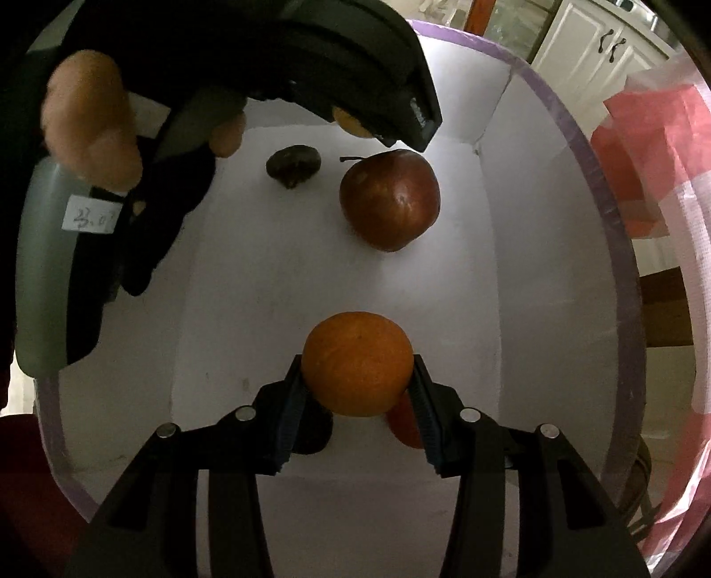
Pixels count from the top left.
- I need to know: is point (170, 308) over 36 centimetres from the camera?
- nope
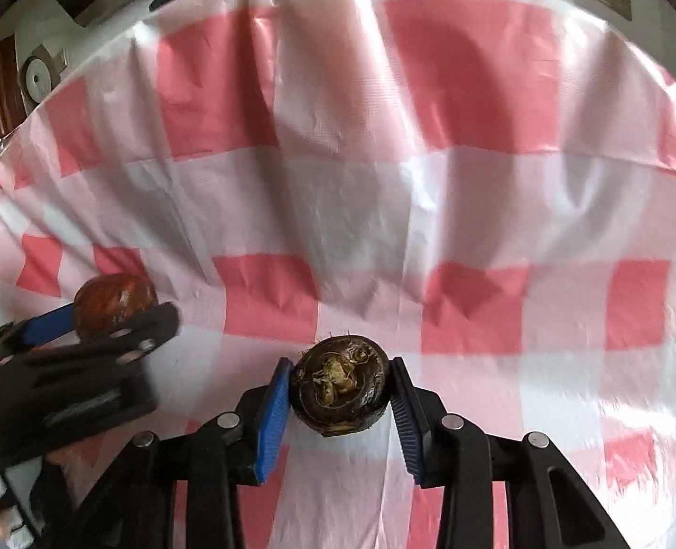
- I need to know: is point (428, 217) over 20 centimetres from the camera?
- nope
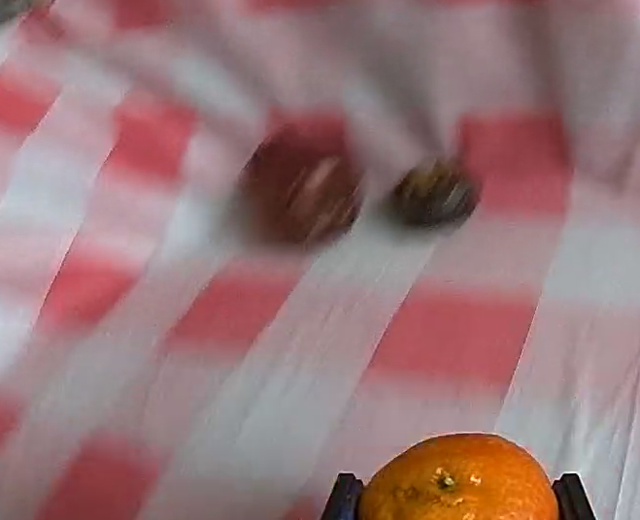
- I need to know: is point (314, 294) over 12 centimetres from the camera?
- yep
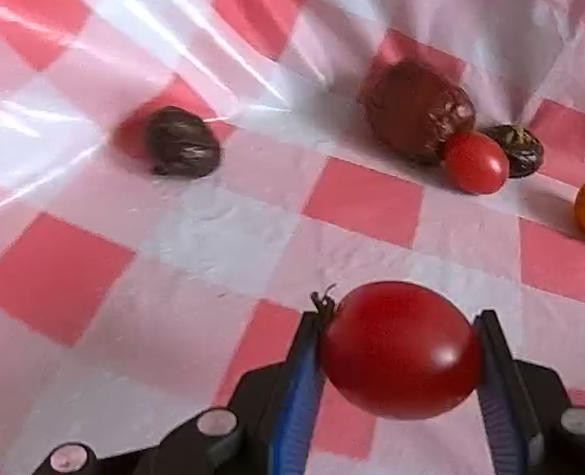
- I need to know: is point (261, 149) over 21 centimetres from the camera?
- yep
